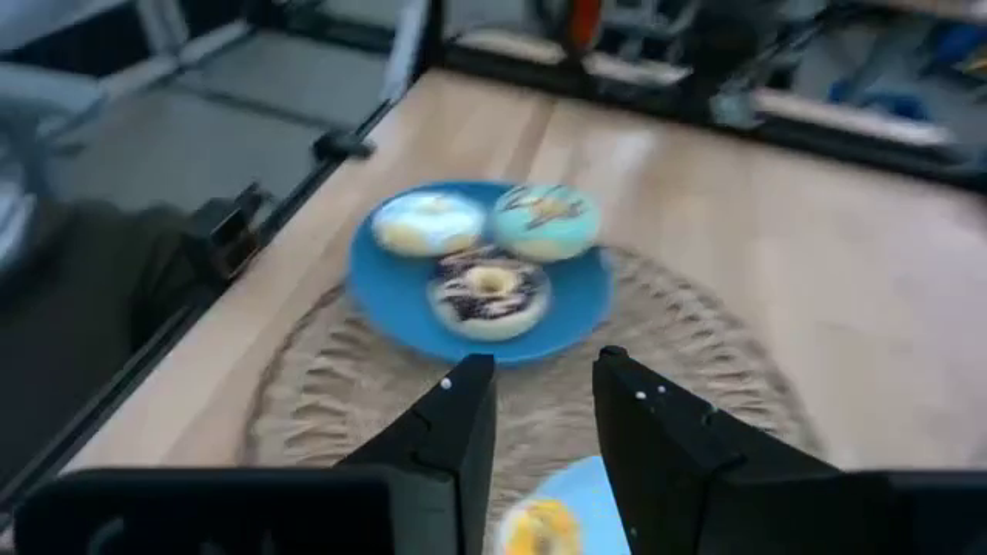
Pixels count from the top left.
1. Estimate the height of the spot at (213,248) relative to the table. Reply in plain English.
Its height is 1.6 inches.
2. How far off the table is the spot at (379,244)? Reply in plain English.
It's 1.5 inches up.
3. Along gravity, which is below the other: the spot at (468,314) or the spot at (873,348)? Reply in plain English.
The spot at (873,348) is lower.
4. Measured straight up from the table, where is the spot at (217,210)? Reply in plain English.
It's 2.1 inches up.
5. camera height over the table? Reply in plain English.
It's 11.6 inches up.
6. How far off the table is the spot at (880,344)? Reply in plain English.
Its height is 0.0 inches.
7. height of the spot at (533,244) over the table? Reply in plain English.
It's 2.2 inches up.
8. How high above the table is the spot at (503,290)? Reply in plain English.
It's 1.7 inches up.
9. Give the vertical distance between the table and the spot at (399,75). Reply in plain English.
Its height is 0.9 inches.
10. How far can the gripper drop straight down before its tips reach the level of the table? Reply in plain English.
The tips are 8.1 inches up.
